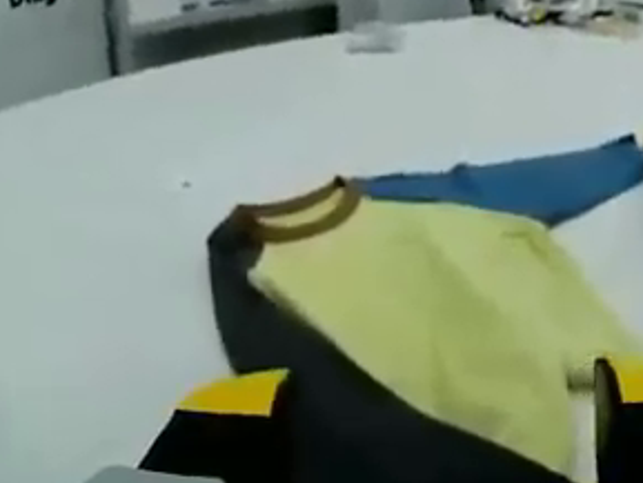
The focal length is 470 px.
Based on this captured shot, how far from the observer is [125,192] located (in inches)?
20.87

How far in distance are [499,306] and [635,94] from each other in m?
0.726

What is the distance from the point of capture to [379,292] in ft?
1.197

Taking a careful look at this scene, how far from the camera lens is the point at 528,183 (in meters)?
0.488

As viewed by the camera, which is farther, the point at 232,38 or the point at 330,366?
the point at 232,38

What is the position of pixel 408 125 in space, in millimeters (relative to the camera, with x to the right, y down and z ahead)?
(122, -165, 650)

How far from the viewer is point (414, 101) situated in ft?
2.407

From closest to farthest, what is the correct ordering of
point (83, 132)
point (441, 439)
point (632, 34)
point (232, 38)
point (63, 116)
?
point (441, 439), point (83, 132), point (63, 116), point (632, 34), point (232, 38)

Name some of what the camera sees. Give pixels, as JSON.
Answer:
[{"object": "white table", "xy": [43, 263]}]

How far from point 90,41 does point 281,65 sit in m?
1.902

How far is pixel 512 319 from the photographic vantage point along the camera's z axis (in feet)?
0.963

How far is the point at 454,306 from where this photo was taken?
12.93 inches

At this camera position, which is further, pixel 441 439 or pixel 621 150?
pixel 621 150

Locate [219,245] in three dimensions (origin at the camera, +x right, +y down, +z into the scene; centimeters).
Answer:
(-8.9, 0.6, 40.3)

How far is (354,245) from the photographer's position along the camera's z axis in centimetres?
41.7

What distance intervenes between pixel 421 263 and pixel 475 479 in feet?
0.675

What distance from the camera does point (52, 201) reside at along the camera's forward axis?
1.700ft

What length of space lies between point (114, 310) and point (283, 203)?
19.4 centimetres
